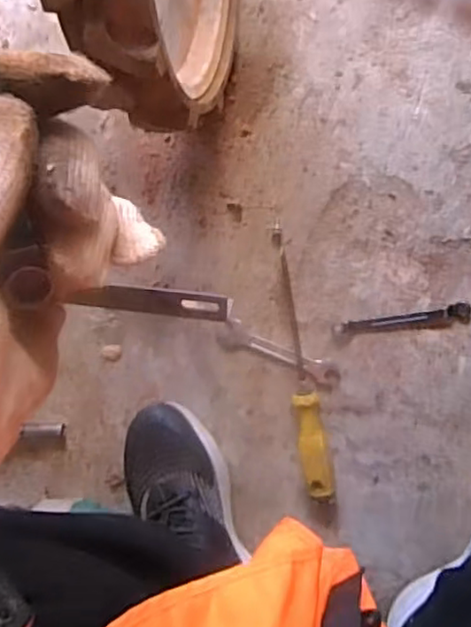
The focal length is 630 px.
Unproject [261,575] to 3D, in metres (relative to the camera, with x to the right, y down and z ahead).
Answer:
(0.019, 0.176, 0.457)

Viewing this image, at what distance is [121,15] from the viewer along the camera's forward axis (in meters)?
0.42

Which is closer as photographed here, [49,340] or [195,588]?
[49,340]

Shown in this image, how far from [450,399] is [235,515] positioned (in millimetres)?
278

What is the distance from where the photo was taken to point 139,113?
1.696 feet

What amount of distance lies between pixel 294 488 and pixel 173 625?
334 millimetres

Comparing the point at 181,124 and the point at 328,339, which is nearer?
the point at 181,124

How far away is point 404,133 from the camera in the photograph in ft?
2.21

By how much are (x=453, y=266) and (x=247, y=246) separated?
0.23m

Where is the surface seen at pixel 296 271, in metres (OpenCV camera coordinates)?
(0.069, -0.052, 0.711)

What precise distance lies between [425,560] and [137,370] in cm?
38.3

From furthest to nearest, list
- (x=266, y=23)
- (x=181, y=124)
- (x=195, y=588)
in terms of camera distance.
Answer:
1. (x=266, y=23)
2. (x=181, y=124)
3. (x=195, y=588)

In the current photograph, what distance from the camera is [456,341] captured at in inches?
27.52

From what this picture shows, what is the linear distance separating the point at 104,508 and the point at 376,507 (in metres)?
0.31

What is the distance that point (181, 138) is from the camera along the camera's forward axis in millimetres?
708

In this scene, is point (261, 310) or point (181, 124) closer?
point (181, 124)

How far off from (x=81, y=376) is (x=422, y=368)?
39.6cm

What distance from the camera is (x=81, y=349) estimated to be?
2.493ft

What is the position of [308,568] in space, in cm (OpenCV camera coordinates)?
(5.3, 18.0, 47.9)

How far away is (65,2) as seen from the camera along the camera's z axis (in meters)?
0.42

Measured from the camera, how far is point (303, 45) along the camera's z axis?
0.68 meters

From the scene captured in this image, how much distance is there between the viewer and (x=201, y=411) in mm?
749

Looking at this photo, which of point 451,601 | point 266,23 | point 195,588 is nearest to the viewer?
point 195,588
